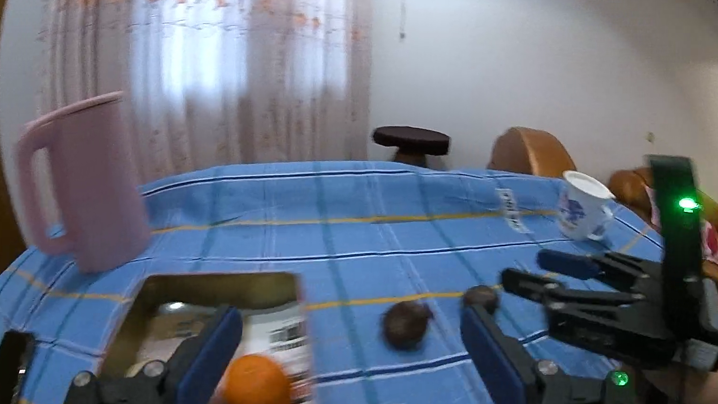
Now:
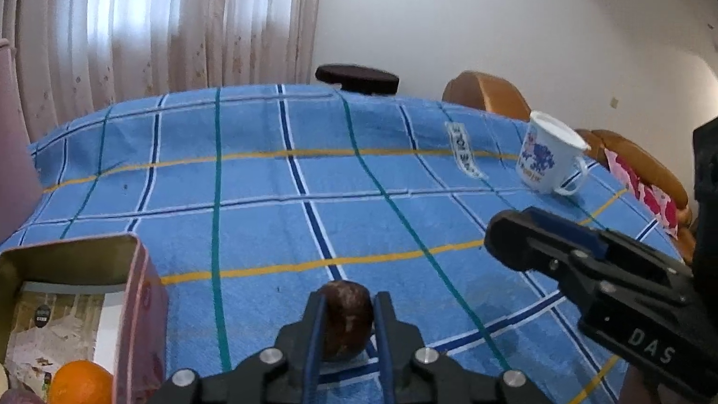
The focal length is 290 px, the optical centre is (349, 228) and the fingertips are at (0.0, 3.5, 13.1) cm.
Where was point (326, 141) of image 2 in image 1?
[407, 209]
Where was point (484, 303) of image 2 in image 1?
[528, 321]
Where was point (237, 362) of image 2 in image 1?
[370, 357]
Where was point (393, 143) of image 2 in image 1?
[458, 209]
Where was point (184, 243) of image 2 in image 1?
[313, 282]
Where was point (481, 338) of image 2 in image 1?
[525, 343]
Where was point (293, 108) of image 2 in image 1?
[378, 182]
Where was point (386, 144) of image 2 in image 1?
[452, 210]
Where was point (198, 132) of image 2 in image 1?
[306, 198]
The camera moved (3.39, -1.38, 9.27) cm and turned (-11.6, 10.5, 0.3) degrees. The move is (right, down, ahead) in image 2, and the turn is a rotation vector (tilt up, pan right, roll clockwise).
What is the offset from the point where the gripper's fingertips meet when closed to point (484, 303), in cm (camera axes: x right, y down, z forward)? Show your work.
In image 1: (528, 321)
Lens distortion: too large to triangulate
Estimated depth ≈ 18.7 cm
Right of the camera ≈ 9.7 cm
Down from the camera ≈ 5.4 cm
From the fingertips = (right, down, depth) - fingertips = (9.7, 5.4, 18.7) - (0.0, 3.5, 13.1) = (9.7, 1.9, 5.6) cm
Between the fingers? no
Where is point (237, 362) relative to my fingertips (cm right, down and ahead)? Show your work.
In image 1: (370, 357)
Lens distortion: too large to triangulate
Estimated depth ≈ 13.3 cm
Right of the camera ≈ -5.9 cm
Down from the camera ≈ 7.1 cm
From the fingertips = (right, down, depth) - fingertips = (-5.9, 7.1, 13.3) - (0.0, 3.5, 13.1) = (-5.9, 3.6, 0.2) cm
Between the fingers? no
